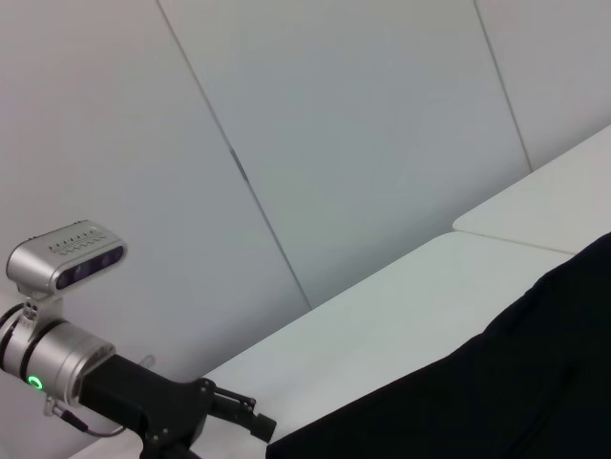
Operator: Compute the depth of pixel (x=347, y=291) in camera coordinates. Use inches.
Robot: 29.6 in
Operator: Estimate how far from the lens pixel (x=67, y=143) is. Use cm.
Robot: 68.0 cm
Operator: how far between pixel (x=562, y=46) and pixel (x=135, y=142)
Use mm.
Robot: 626 mm
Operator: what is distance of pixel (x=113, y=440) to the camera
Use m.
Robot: 0.675 m
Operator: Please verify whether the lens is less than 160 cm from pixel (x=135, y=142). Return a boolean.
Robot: True
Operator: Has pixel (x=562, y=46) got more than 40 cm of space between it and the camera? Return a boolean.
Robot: True
